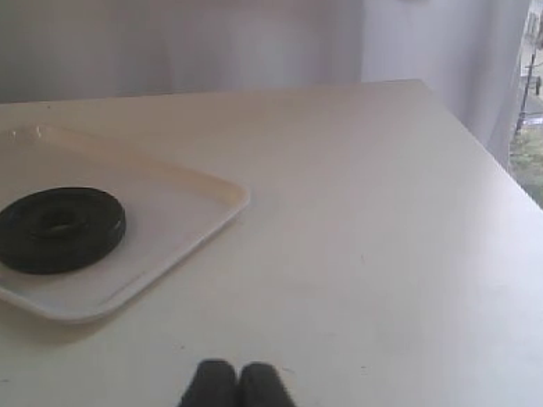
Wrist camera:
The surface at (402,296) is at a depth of 0.42 m.
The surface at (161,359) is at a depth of 0.37 m.
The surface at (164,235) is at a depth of 0.48 m.
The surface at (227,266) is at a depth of 0.45 m.
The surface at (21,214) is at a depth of 0.48 m.
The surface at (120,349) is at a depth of 0.38 m.
